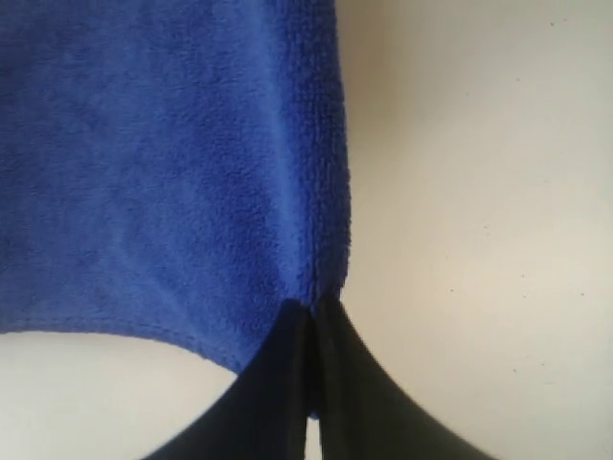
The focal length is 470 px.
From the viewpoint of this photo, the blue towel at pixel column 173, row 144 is 6.7 in away.
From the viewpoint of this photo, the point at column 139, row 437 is 7.1 in away.
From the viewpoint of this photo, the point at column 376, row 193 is 7.1 in away.
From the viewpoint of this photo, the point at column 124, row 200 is 6.8 in away.
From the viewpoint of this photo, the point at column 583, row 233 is 7.8 in away.
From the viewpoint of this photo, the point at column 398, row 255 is 7.3 in away.
